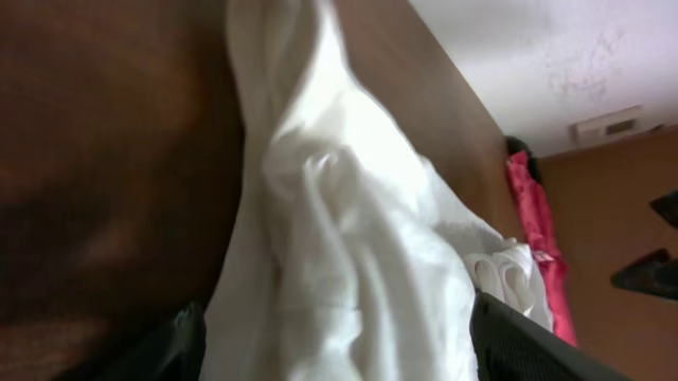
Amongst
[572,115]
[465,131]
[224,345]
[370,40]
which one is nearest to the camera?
[224,345]

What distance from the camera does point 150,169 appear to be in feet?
0.353

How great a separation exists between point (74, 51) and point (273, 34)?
0.068 metres

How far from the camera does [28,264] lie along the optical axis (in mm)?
79

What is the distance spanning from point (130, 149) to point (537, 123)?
0.870 meters

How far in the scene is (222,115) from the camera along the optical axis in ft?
0.447

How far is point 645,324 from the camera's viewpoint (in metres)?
0.830

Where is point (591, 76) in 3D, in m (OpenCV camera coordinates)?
(0.448, -0.205, 0.608)

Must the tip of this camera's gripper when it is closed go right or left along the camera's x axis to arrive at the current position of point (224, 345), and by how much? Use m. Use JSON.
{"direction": "left", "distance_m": 0.037}

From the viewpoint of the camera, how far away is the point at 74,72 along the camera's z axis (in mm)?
96

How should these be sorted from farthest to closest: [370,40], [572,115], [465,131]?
[572,115] > [465,131] > [370,40]

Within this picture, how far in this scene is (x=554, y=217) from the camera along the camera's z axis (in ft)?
3.219

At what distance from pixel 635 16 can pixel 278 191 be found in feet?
1.954

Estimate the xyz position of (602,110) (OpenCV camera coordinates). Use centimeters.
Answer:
(57.5, -17.7, 74.7)

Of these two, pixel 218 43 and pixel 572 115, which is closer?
pixel 218 43

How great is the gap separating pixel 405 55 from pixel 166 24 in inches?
10.42

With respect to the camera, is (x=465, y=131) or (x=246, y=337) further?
(x=465, y=131)

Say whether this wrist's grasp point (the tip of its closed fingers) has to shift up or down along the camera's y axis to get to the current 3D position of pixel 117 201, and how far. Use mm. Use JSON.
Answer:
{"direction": "up", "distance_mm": 31}

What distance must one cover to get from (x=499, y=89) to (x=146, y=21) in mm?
631

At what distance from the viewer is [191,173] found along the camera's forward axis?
4.68 inches

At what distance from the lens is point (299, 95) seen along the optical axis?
130 millimetres

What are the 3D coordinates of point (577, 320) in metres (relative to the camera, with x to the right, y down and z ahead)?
(0.633, 0.344, 0.907)

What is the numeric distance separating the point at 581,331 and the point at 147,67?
1.130 meters

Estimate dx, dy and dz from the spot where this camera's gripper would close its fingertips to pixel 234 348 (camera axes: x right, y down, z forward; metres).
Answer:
(-0.033, 0.017, 0.016)

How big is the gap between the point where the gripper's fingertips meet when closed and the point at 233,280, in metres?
0.043

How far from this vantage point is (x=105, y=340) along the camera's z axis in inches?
3.44

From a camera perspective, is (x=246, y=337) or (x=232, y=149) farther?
(x=232, y=149)
